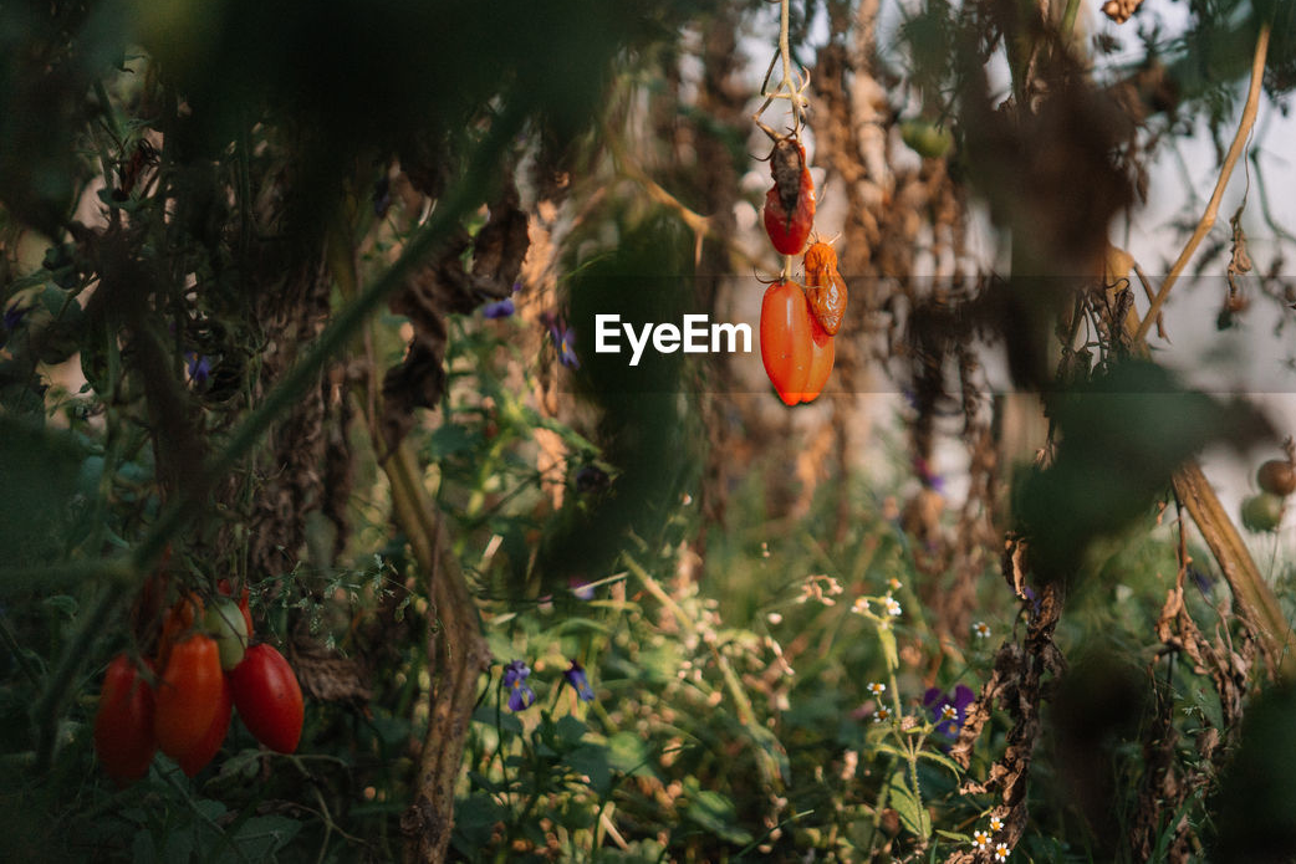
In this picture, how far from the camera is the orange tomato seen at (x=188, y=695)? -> 65.7 cm.
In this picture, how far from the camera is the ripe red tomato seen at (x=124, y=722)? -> 65.4 cm.
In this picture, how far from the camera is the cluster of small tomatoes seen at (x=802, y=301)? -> 78.7 cm.
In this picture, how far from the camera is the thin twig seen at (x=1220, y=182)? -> 76.5 cm.
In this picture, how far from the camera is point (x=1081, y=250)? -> 71.9 cm.
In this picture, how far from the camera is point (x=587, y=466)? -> 109.2 cm.
